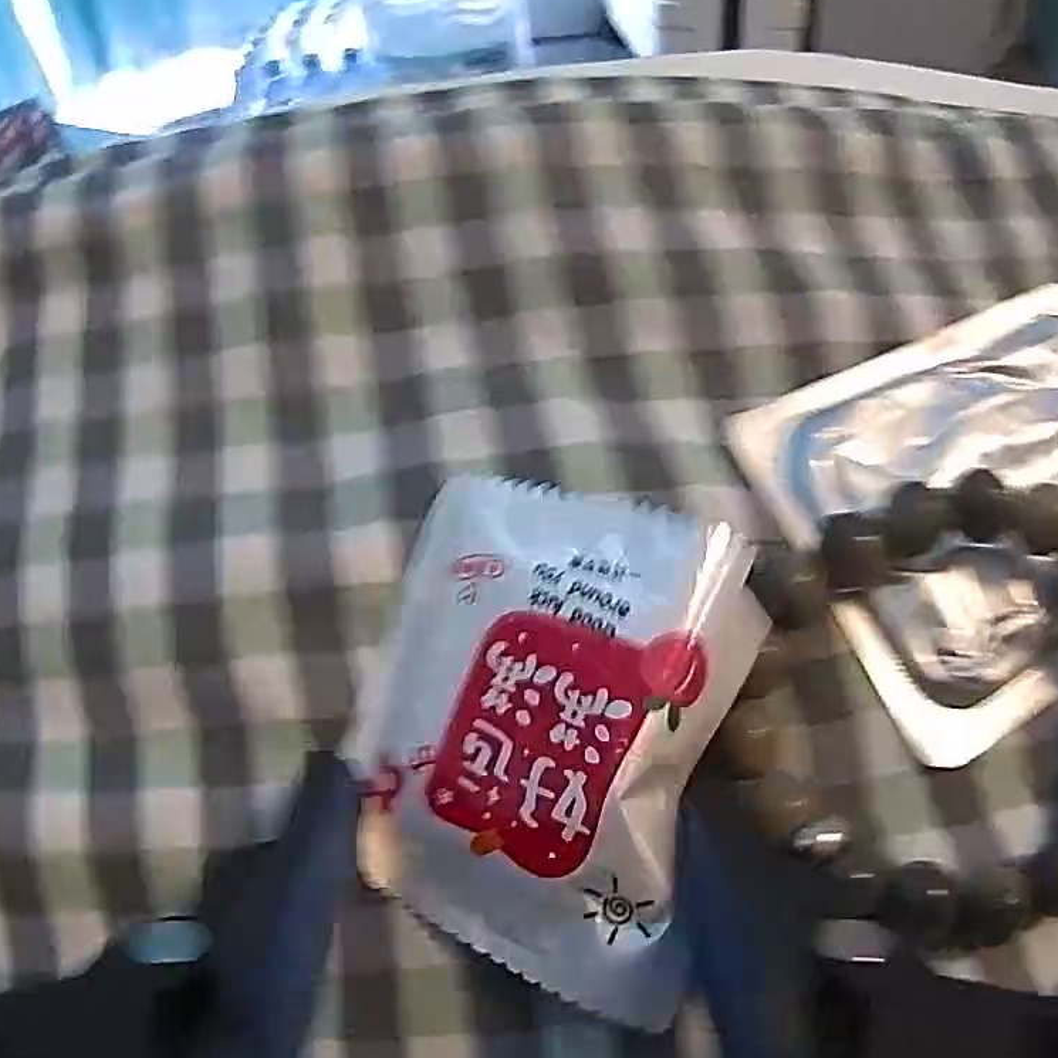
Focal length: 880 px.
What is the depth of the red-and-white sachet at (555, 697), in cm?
11.7
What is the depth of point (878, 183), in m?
0.164
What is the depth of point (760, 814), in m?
0.111
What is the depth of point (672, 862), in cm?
10.3
